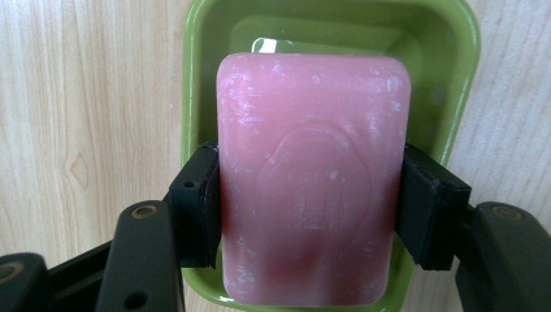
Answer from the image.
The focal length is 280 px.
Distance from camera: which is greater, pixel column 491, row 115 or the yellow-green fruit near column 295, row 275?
This image doesn't seem to have a yellow-green fruit in it.

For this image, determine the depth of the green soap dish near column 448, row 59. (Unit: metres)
0.085 m

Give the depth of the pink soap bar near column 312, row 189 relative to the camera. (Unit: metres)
0.073 m

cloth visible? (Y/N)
N

